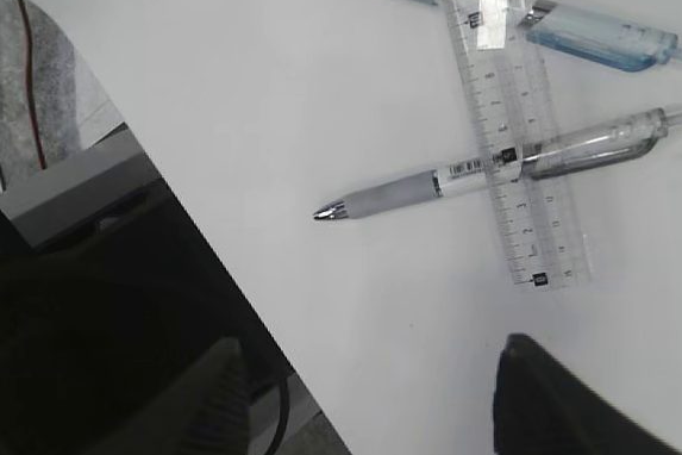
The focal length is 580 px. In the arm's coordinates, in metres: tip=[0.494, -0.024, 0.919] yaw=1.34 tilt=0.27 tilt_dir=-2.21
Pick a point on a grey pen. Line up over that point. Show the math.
Grey pen: pixel (490, 168)
Spot straight below the gripper: (436, 201)
Gap right in the image ≈ 0.021 m
Gap up in the image ≈ 0.015 m
Image right, in the arm's axes = (cos(yaw), sin(yaw)) = (cos(1.34), sin(1.34)) = (0.229, 0.973)
Image up, in the arm's axes = (-sin(yaw), cos(yaw)) = (-0.973, 0.229)
Move = gap right · image right + gap up · image up = 0.021 · (0.229, 0.973) + 0.015 · (-0.973, 0.229) = (-0.010, 0.024) m
Target = tip + move = (0.494, -0.024) + (-0.010, 0.024) = (0.484, 0.000) m
Length of the move = √((-0.010)² + 0.024²) = 0.026 m
Already lined up (within 0.02 m)? 0.026 ≥ 0.02, so no
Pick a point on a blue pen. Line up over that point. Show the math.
Blue pen: pixel (609, 38)
Spot straight below the gripper: (436, 201)
Gap right in the image ≈ 0.058 m
Gap up in the image ≈ 0.062 m
Image right, in the arm's axes = (cos(yaw), sin(yaw)) = (cos(1.34), sin(1.34)) = (0.229, 0.973)
Image up, in the arm's axes = (-sin(yaw), cos(yaw)) = (-0.973, 0.229)
Move = gap right · image right + gap up · image up = 0.058 · (0.229, 0.973) + 0.062 · (-0.973, 0.229) = (-0.047, 0.071) m
Target = tip + move = (0.494, -0.024) + (-0.047, 0.071) = (0.447, 0.047) m
Length of the move = √((-0.047)² + 0.071²) = 0.085 m
Already lined up (within 0.02 m)? 0.085 ≥ 0.02, so no
